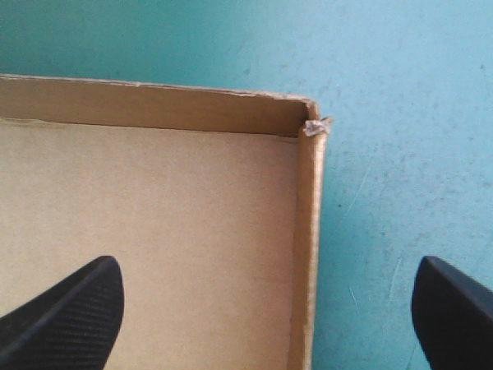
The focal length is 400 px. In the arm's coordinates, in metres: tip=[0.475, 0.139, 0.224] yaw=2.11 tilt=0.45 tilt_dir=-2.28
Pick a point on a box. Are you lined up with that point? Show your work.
Box: at (192, 184)
Spot straight below the gripper: (293, 243)
Offset right in the image: about -0.067 m
Offset up in the image: about 0.036 m
Image right, in the arm's axes = (cos(yaw), sin(yaw)) = (cos(2.11), sin(2.11)) = (-0.513, 0.858)
Image up, in the arm's axes = (-sin(yaw), cos(yaw)) = (-0.858, -0.513)
Move = offset right * image right + offset up * image up = -0.067 * (-0.513, 0.858) + 0.036 * (-0.858, -0.513) = (0.003, -0.076) m
New position = tip + move = (0.475, 0.139) + (0.003, -0.076) = (0.478, 0.063) m
Length of the move = sqrt(0.003^2 + (-0.076)^2) = 0.076 m
Lined up (within 0.02 m)? 0.076 >= 0.02, so no
